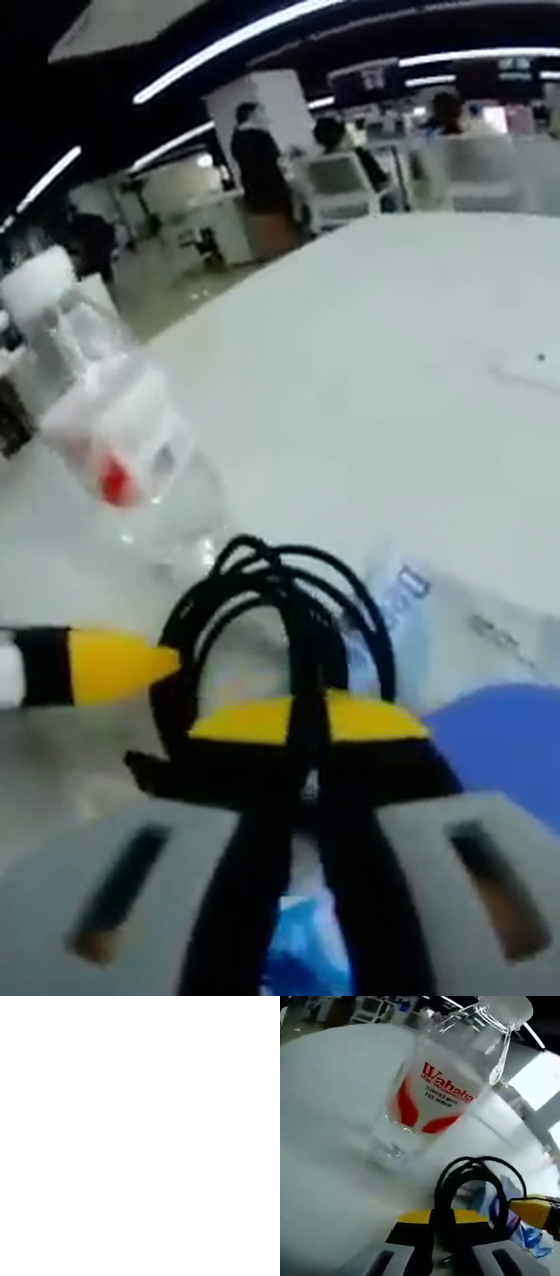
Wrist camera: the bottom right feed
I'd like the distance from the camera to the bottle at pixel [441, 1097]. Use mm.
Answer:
Close to 78 mm.
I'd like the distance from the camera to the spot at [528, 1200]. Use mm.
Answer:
Close to 108 mm.
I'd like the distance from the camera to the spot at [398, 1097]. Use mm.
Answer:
Close to 85 mm.
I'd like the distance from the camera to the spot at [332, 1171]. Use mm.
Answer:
Close to 111 mm.
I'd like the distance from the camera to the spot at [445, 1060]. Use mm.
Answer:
Close to 65 mm.
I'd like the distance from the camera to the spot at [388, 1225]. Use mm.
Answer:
Close to 106 mm.
